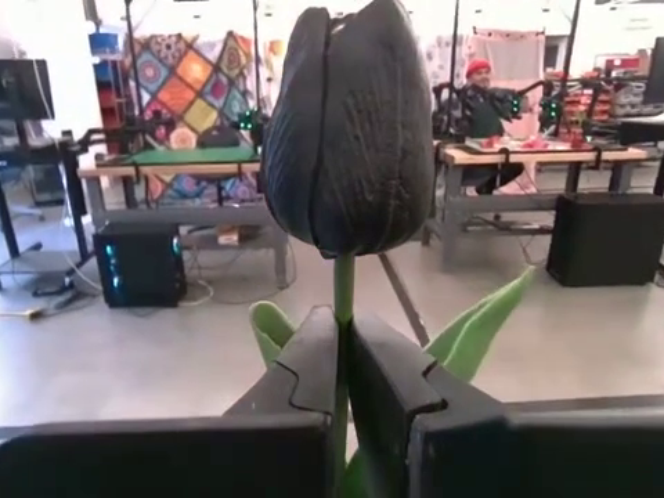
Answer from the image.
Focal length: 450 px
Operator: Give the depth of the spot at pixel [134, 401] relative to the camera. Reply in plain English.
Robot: The camera's distance to the spot at pixel [134, 401] comes out to 6.4 ft.
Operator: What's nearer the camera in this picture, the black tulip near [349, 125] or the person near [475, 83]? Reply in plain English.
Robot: Measured from the camera, the closer of the black tulip near [349, 125] and the person near [475, 83] is the black tulip.
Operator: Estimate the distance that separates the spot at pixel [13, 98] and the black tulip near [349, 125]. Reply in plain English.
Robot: Going straight from the spot at pixel [13, 98] to the black tulip near [349, 125] covers 10.8 ft.
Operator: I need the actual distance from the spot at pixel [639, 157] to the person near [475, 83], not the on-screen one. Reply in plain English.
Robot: The spot at pixel [639, 157] and the person near [475, 83] sit about 3.9 ft from each other.
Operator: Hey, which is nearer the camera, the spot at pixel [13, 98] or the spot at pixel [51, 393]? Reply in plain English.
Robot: Between the spot at pixel [51, 393] and the spot at pixel [13, 98], the nearer to the camera turns out to be the spot at pixel [51, 393].
